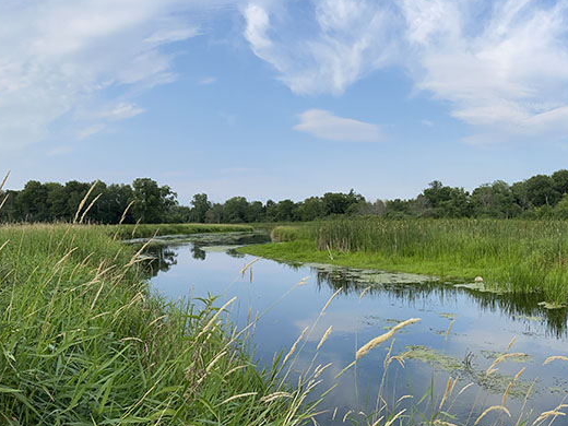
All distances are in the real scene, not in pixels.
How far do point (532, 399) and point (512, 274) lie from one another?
637 centimetres

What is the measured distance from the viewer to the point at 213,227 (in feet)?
182

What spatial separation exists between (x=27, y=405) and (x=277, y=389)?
2106 mm

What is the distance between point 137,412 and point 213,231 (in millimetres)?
51438

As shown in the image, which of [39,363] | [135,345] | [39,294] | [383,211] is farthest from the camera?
[383,211]

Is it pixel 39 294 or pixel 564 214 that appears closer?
pixel 39 294

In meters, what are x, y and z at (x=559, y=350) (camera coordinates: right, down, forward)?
(3.42, 1.70, 5.92)

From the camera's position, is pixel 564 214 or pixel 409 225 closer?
pixel 409 225

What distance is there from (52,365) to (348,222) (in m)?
17.6

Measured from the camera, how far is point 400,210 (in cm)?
6041

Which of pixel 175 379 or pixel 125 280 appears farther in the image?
pixel 125 280

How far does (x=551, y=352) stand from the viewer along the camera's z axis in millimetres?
5807

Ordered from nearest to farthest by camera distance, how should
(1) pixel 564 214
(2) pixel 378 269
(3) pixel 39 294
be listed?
(3) pixel 39 294, (2) pixel 378 269, (1) pixel 564 214

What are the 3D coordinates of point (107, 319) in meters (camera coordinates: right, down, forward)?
(-1.23, 0.76, 3.63)

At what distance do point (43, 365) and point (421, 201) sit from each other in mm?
62057

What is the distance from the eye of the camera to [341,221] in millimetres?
19942

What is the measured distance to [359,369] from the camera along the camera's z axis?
541cm

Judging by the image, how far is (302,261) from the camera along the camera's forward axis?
1729 cm

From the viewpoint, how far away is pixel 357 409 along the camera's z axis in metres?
4.09

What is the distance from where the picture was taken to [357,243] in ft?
59.3

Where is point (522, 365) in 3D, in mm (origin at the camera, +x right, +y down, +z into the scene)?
(2604, 1662, 5230)

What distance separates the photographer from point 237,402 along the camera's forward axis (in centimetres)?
277

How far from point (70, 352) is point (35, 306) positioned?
0.91 ft
